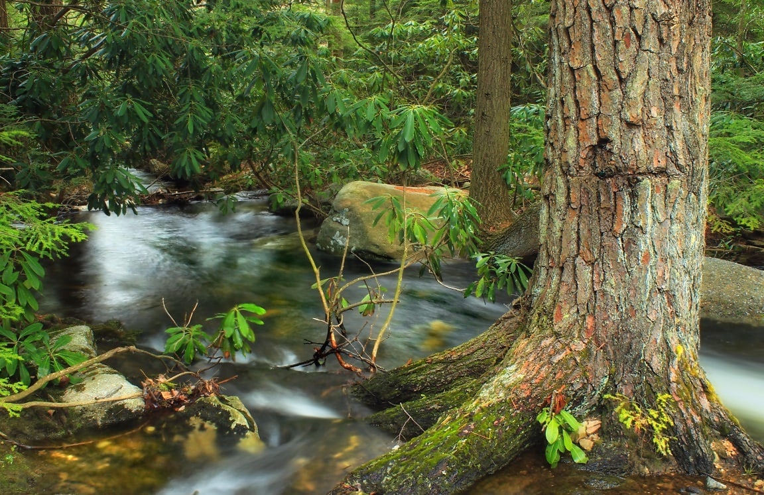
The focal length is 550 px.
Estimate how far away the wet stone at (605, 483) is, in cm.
227.0
